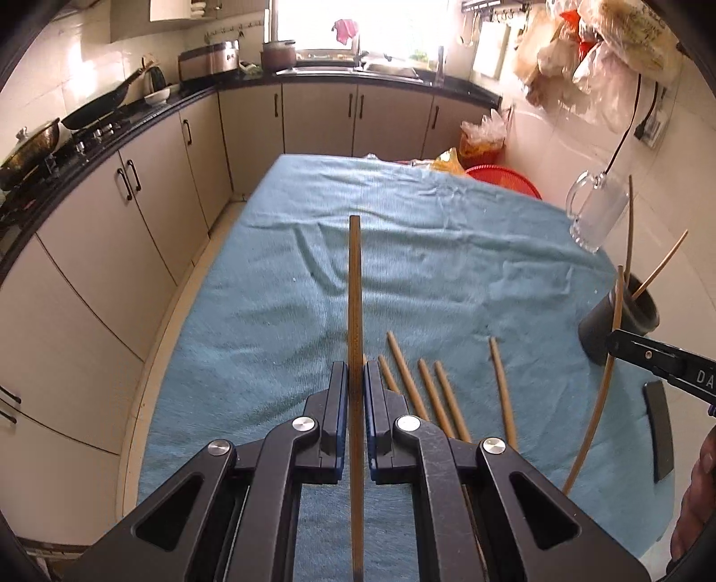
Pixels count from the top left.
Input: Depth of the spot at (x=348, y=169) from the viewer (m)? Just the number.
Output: 0.439
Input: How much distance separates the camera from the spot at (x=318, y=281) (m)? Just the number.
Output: 0.281
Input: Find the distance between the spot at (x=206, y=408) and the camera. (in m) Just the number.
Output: 0.187
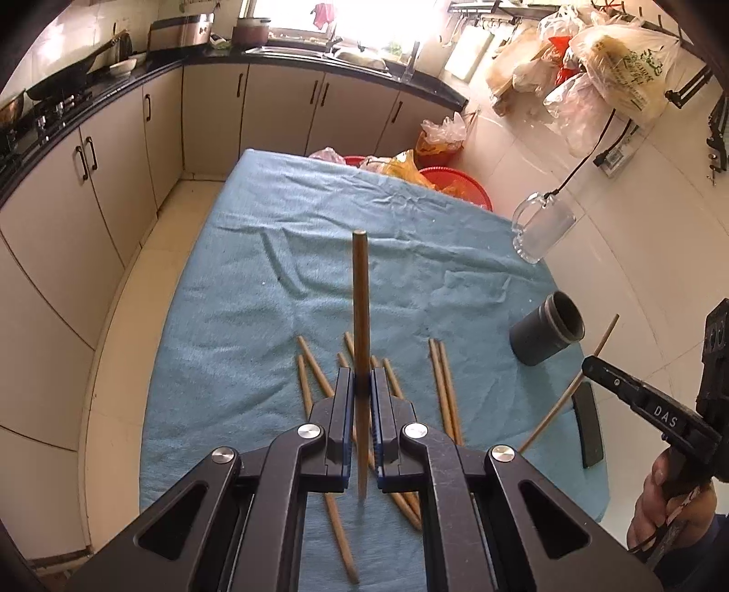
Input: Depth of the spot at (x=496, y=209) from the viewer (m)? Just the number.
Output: 0.928
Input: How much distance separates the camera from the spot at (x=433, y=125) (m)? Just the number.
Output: 1.079
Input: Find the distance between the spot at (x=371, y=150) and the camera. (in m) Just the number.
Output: 1.353
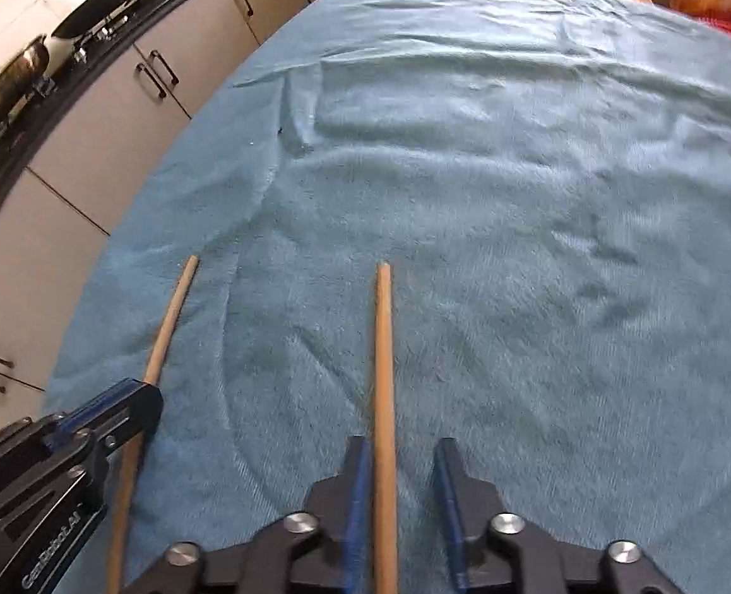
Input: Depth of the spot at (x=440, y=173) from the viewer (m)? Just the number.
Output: 0.172
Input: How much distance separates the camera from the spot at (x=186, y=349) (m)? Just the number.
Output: 0.169
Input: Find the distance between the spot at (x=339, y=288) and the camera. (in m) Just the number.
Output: 0.157
